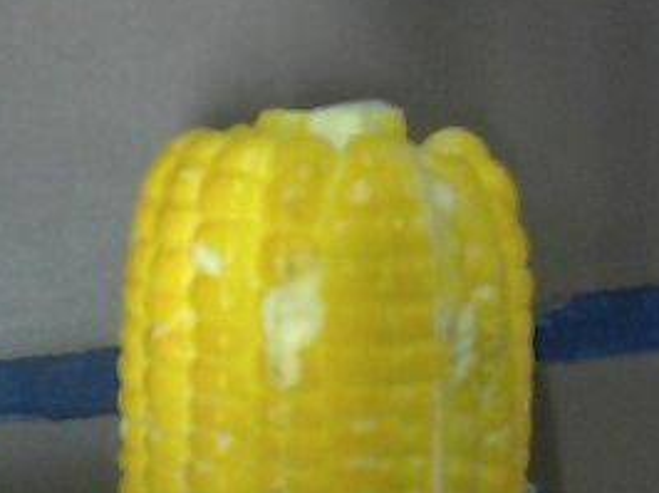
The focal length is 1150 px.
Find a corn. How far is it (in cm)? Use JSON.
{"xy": [323, 362], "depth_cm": 12.5}
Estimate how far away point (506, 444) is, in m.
0.133
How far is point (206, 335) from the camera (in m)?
0.129
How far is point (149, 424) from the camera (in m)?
0.135
